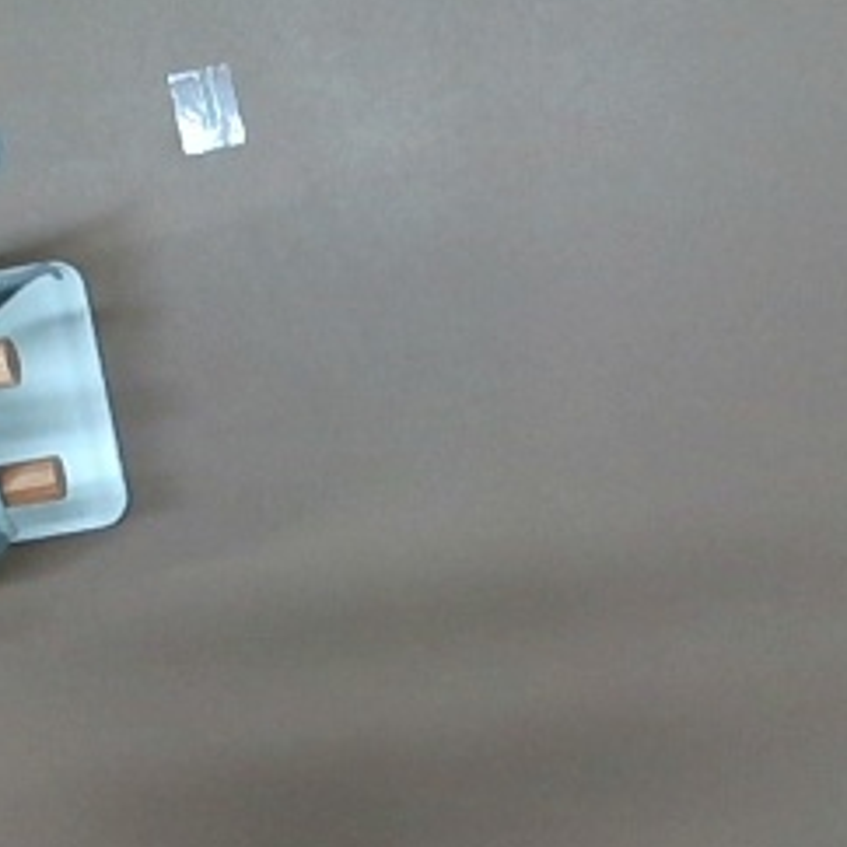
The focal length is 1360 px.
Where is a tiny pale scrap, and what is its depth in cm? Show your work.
Pixel: (204, 106)
Opposite edges: (198, 70), (215, 153)
Apparent size = sqrt((215 - 198)^2 + (153 - 70)^2) = 85 px
True size ≈ 3.2 cm
Depth = focal length * true size / apparent size = 1360 * 3.2 / 85 = 51.2 cm
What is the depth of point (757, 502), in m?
0.553
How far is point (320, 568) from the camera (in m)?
0.555
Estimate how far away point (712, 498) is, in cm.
55.3
